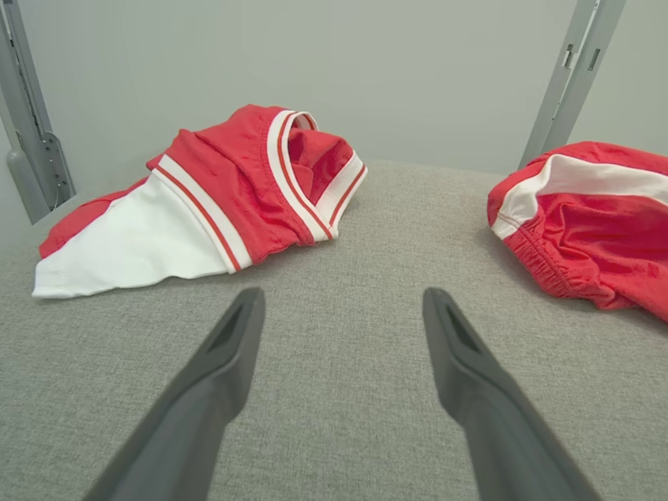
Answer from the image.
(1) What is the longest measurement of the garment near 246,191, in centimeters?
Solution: 24.6
